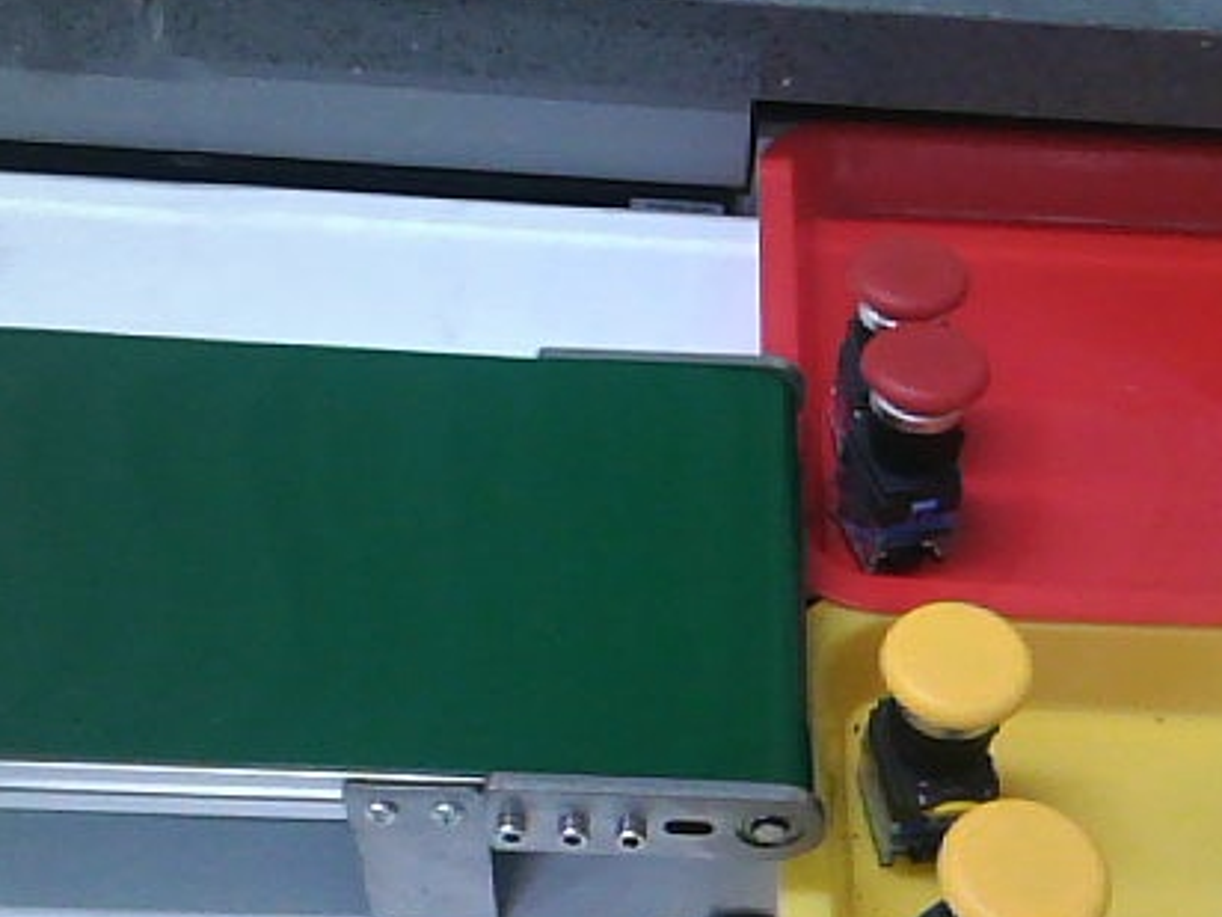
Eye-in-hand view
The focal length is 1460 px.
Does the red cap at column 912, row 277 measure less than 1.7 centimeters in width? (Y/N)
N
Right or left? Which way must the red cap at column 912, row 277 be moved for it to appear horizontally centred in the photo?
left
